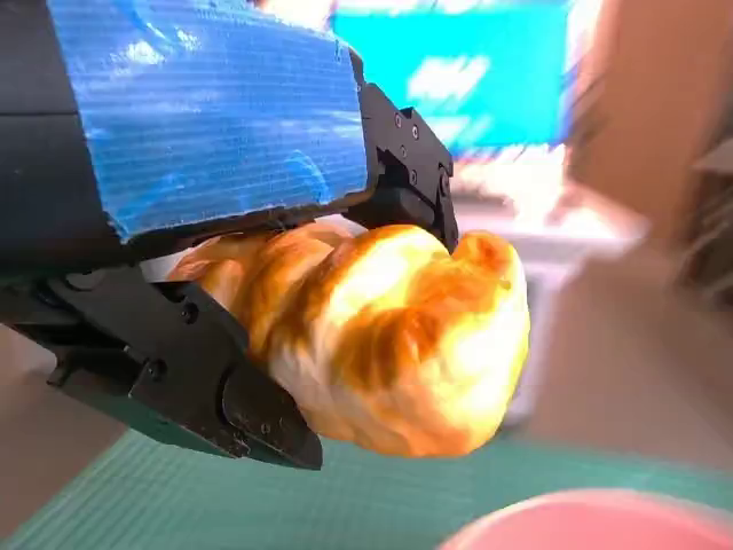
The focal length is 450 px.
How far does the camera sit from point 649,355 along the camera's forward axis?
1980 mm

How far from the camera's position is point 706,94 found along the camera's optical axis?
2762 millimetres

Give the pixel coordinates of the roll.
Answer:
(389,345)

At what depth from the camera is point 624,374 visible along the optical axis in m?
1.82

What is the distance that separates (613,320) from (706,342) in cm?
40.6

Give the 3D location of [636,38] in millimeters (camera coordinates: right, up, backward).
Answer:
(1747, 1543, -2865)

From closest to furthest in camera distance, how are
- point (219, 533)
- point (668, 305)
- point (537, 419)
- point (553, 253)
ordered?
1. point (219, 533)
2. point (553, 253)
3. point (537, 419)
4. point (668, 305)

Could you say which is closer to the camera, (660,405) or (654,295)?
(660,405)

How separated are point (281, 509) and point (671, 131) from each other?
3493 millimetres

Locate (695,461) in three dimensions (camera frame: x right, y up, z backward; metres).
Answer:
(1.011, -0.561, -1.360)

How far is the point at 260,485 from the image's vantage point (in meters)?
0.32

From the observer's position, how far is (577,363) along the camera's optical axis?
6.163ft

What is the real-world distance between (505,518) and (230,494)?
0.20 m

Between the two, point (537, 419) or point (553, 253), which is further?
point (537, 419)

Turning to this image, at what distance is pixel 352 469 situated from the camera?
0.34m

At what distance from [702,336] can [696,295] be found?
51.7 cm

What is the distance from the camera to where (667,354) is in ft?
6.56

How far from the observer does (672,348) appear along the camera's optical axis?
80.80 inches
